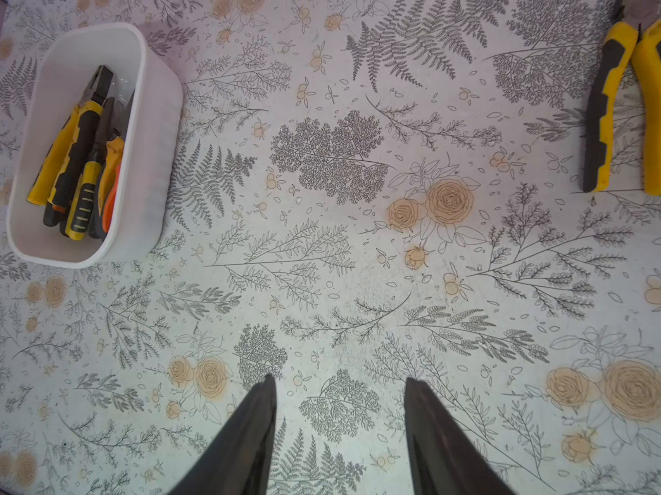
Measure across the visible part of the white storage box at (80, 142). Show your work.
True size ≈ 16.5 cm
Opposite edges: (24, 133), (172, 158)
Apparent size = sqrt((172 - 24)^2 + (158 - 133)^2) = 150 px
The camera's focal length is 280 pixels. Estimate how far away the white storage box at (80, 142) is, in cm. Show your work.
Depth = focal length * true size / apparent size = 280 * 16.5 / 150 = 30.8 cm
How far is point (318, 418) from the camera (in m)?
0.26
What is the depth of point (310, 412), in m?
0.26
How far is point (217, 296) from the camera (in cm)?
30.2
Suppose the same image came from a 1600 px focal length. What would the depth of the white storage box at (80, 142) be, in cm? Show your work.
Depth = focal length * true size / apparent size = 1600 * 16.5 / 150 = 176.0 cm
